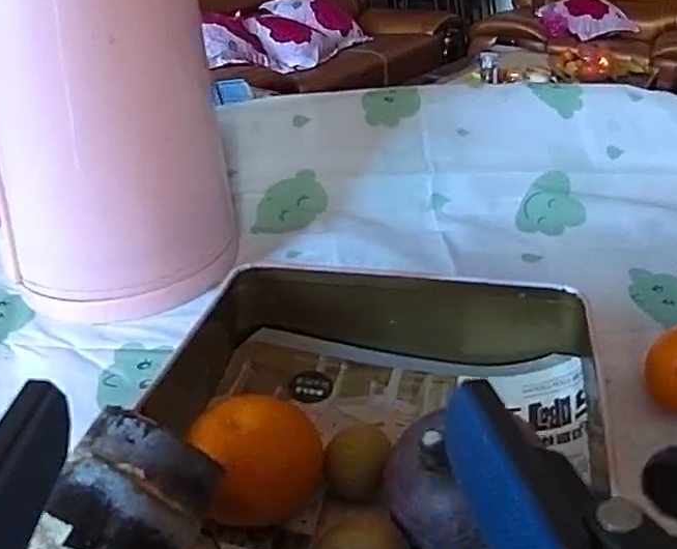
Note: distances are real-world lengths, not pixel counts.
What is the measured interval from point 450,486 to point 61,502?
4.01 inches

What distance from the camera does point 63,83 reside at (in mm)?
269

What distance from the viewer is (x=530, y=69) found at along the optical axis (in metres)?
2.082

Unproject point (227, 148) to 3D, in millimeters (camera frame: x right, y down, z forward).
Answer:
(-79, -90, 443)

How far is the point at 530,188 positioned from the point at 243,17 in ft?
8.207

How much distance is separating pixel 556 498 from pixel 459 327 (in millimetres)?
182

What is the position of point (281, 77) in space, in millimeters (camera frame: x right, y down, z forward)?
(-206, -742, 2301)

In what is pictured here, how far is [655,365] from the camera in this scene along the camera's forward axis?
23.4cm

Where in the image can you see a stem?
(432, 448)

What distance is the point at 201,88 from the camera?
321 millimetres

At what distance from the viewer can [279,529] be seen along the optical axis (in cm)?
20.1

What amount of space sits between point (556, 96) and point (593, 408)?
0.324 meters

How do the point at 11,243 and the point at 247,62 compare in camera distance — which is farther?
the point at 247,62

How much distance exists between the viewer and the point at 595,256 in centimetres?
35.7

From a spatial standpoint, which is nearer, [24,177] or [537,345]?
[537,345]

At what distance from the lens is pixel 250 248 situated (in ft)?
1.263

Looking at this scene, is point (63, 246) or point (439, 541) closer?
point (439, 541)

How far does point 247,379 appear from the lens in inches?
10.58
